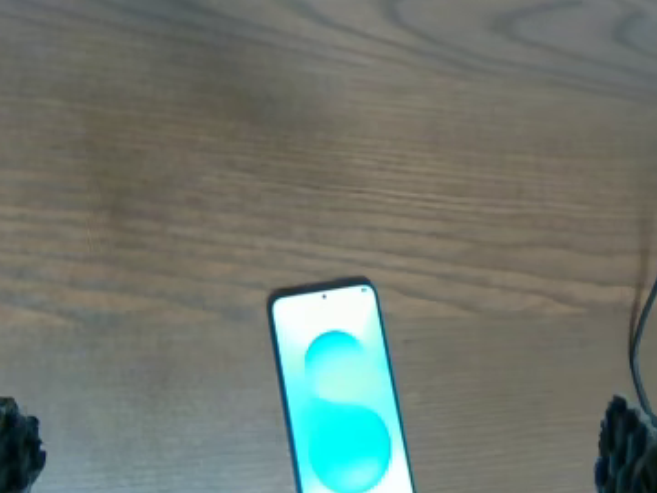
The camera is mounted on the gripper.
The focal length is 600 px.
Operator: Which way, and how far, should the hand shift sideways to be centered on the phone? No need to be exact. Use a full sentence.
Robot: The horizontal offset in the image from the tool tip to the phone is 1cm right.
Operator: Depth to the phone, please. No need to be exact. Use a full sentence.
Robot: The camera is separated from the phone by 38cm.
